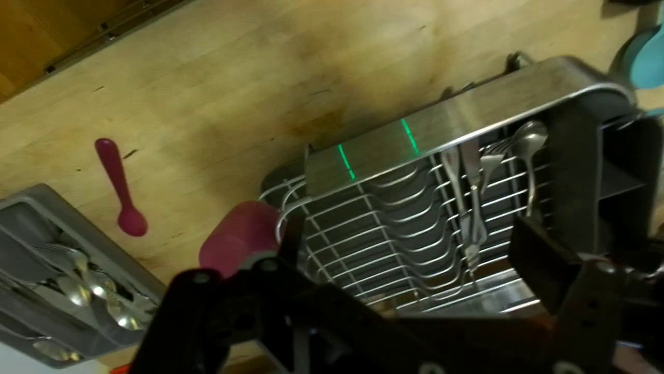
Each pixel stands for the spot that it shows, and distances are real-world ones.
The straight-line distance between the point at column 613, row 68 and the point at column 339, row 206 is 352 mm.
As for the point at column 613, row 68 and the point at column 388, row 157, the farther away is the point at column 613, row 68.
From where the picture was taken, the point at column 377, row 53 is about 397 mm away.
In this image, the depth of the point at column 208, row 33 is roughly 368 mm.
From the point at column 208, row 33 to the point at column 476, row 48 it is 275 mm.
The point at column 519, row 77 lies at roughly 361 mm from the camera.
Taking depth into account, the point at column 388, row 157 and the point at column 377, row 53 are 120 mm apart.
